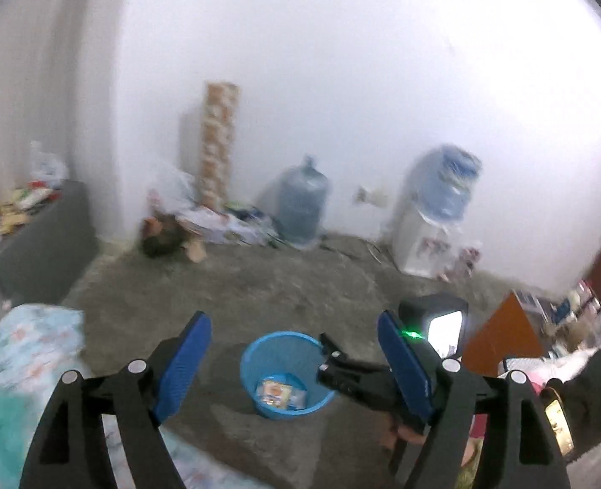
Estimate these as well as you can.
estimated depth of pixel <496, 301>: 134.4 centimeters
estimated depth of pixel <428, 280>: 139.2 centimeters
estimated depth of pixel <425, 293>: 129.2 centimeters
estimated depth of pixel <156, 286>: 99.3 centimeters
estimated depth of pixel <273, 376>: 77.4 centimeters
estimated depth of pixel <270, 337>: 67.8 centimeters
